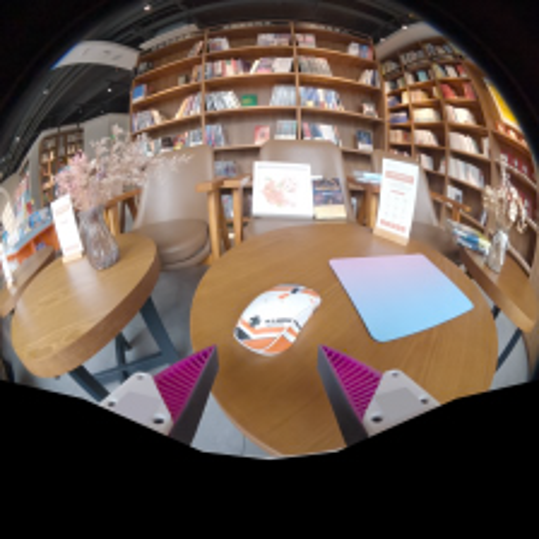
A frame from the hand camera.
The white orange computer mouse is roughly 0.066 metres across.
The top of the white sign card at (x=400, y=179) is 0.198 metres above the work surface.
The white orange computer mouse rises 0.034 metres from the work surface.
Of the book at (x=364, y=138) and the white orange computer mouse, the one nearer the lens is the white orange computer mouse.
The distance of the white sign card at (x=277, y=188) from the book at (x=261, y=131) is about 1.232 metres.
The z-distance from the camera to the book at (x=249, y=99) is 1.523 metres.
